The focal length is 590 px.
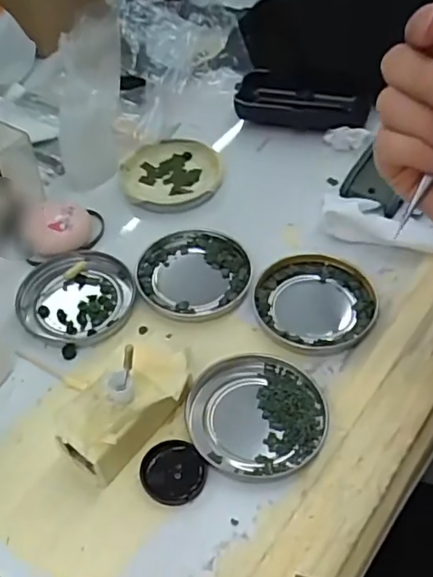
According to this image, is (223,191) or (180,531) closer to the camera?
(180,531)

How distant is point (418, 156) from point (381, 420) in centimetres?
14.3

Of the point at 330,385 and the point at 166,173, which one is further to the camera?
the point at 166,173

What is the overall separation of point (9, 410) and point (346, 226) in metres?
0.26

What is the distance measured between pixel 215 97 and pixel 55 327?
11.44 inches

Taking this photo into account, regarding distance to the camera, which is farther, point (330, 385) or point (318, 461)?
point (330, 385)

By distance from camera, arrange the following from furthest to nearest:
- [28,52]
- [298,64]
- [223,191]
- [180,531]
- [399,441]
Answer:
[298,64]
[28,52]
[223,191]
[399,441]
[180,531]

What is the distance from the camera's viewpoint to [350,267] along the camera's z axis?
406 millimetres

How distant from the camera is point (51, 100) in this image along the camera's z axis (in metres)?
0.55

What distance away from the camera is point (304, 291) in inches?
16.05

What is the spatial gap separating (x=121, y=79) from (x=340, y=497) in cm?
41.8

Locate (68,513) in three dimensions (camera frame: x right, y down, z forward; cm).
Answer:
(-8.0, 12.2, 30.2)

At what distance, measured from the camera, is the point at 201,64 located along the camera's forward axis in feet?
1.93

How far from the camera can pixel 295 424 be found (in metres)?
0.33

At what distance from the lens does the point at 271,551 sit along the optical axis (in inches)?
11.36

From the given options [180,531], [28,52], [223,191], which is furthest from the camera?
[28,52]

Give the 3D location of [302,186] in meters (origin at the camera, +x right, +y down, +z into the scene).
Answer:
(0.070, -0.083, 0.499)

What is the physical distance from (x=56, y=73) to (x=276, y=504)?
468 mm

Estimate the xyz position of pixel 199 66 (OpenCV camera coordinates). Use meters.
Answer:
(-0.017, -0.211, 0.588)

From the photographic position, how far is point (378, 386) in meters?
0.35

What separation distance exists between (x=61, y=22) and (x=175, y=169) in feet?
0.82

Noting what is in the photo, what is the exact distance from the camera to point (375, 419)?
1.099ft

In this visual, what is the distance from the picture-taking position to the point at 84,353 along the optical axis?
0.37 metres
